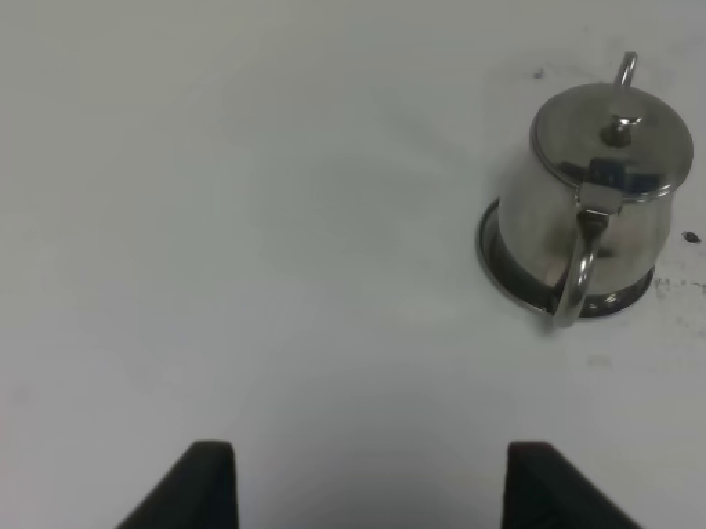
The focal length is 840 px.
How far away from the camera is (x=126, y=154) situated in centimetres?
47.8

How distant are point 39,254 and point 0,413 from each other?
90 mm

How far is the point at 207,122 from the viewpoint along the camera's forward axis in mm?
495

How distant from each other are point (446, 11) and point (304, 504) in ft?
1.158

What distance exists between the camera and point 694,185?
0.477 meters

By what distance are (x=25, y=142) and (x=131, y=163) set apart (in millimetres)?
64

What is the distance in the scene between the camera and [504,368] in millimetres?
400

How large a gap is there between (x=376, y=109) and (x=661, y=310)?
199 mm

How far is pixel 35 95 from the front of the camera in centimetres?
50.4

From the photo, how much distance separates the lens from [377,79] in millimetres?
524

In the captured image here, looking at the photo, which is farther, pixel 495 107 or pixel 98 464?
pixel 495 107

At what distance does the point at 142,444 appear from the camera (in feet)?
1.221

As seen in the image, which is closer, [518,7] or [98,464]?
[98,464]

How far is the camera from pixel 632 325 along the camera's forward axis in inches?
16.42

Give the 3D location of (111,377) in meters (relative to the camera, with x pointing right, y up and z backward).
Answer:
(-0.112, -0.053, -0.391)

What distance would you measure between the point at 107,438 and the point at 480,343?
0.178 m

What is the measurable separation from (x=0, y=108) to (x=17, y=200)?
76mm

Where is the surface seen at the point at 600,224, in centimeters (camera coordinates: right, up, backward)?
(10.9, 1.8, -37.5)

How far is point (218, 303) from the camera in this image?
417mm

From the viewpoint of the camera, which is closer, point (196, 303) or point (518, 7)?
point (196, 303)

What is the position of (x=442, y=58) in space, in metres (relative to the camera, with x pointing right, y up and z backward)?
(0.057, 0.132, -0.538)
